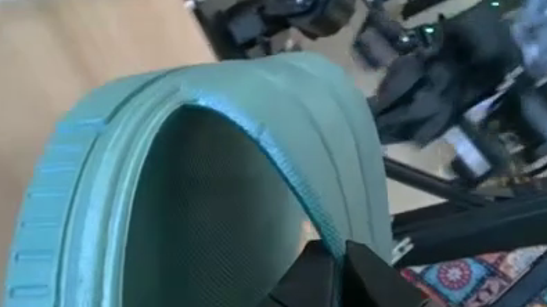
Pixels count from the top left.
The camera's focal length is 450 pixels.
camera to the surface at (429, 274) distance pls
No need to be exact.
124 inches.
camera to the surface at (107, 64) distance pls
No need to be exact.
8 inches.
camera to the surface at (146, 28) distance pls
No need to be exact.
9 inches.
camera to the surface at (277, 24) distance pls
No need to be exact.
23 inches.
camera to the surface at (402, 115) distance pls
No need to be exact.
17 inches.
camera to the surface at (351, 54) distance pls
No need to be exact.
21 inches.
